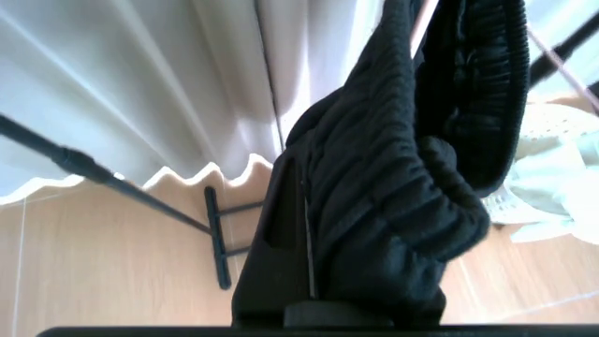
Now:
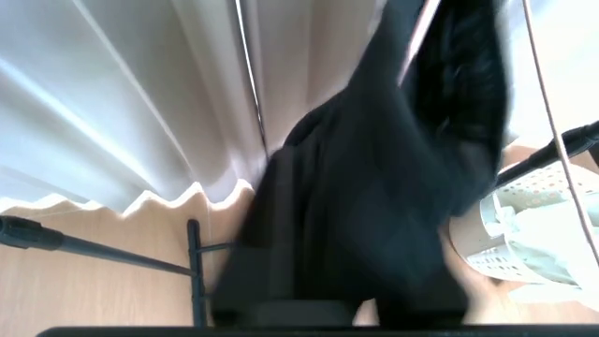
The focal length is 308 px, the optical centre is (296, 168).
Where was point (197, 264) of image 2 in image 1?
[217, 226]
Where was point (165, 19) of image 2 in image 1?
out of view
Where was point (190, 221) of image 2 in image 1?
[207, 188]
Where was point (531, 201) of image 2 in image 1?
[529, 149]
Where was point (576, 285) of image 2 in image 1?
[569, 217]
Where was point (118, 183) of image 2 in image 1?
[138, 157]
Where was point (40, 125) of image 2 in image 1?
[69, 95]
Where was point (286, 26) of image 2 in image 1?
out of view
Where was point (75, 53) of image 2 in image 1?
[99, 20]
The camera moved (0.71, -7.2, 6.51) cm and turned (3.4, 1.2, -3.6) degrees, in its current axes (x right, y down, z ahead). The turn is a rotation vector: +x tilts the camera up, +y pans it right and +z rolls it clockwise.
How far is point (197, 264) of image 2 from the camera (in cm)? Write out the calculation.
Same point in image 1: (217, 226)
Lens distortion: small
With the camera's turn undone = (217, 226) rotated by (-3.4, -1.2, 3.6) degrees = (205, 240)
Parallax in y = 240 - 264 = -24 px
Pixels from centre = 240 - 168 = 72 px
Depth = (focal length × move down - pixels from centre × move ahead) / parallax = (308 × (-7.2) - 72 × 6.51) / (-24) = (-2217.6 - 468.72) / (-24) = -2686.32 / (-24) = 111.9 cm
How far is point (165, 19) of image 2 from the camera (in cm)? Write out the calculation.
Same point in image 1: out of view, so can't triangulate
Depth ≈ 47.7 cm
